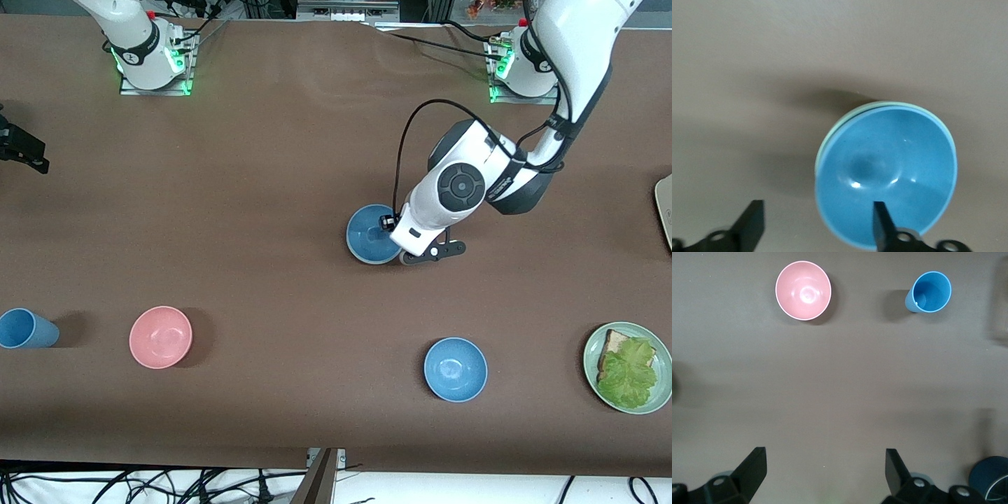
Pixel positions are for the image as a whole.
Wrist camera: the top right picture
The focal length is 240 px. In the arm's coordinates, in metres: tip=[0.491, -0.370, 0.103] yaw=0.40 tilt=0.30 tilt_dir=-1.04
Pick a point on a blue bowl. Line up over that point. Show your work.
Blue bowl: pixel (892, 167)
Going straight down, the gripper lands at: (819, 159)
Error right in the image: about 0.081 m
Error up in the image: about -0.031 m
Image right, in the arm's axes = (cos(yaw), sin(yaw)) = (cos(0.40), sin(0.40)) = (0.921, 0.389)
Image up, in the arm's axes = (-sin(yaw), cos(yaw)) = (-0.389, 0.921)
Move = error right * image right + error up * image up = 0.081 * (0.921, 0.389) + (-0.031) * (-0.389, 0.921) = (0.087, 0.003) m
Target = tip + move = (0.491, -0.370) + (0.087, 0.003) = (0.578, -0.367) m
Distance to move = sqrt(0.087^2 + 0.003^2) = 0.087 m
Already lined up (within 0.02 m)? 0.087 >= 0.02, so no
